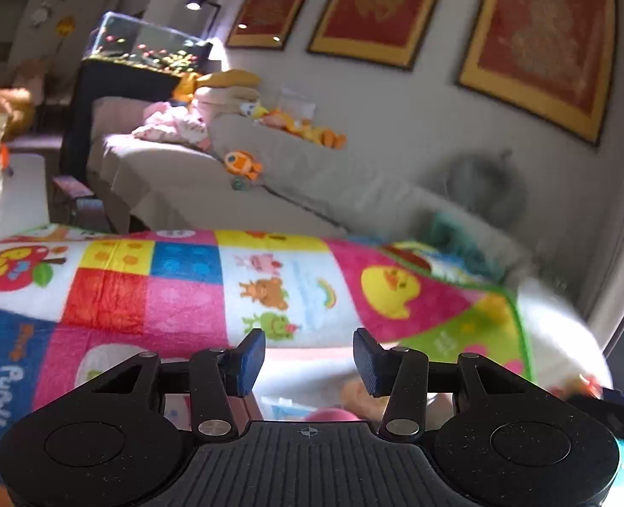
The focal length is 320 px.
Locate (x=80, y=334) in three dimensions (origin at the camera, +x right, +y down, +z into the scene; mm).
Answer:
(-231, 80, 249)

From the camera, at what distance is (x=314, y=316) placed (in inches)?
17.07

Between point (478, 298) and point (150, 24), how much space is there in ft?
8.324

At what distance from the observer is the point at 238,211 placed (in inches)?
41.94

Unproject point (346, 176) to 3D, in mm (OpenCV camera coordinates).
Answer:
(140, -311, 1263)

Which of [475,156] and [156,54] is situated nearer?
[475,156]

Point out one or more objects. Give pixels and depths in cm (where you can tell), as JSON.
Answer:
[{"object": "toy", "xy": [335, 414]}, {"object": "pink box", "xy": [307, 360], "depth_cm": 27.4}]

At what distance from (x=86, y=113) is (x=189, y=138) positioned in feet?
2.693

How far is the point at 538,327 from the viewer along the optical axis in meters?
0.401

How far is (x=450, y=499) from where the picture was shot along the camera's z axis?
0.038 m

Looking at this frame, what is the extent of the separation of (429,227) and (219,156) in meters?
1.208

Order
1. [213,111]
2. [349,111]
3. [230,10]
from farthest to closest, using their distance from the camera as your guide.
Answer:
[230,10] > [213,111] > [349,111]

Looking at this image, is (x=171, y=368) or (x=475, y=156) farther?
(x=475, y=156)

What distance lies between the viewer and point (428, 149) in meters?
1.256

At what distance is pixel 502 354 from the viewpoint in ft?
1.232

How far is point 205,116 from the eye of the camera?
69.30 inches

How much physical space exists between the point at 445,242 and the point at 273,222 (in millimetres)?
563

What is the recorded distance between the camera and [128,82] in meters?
1.666
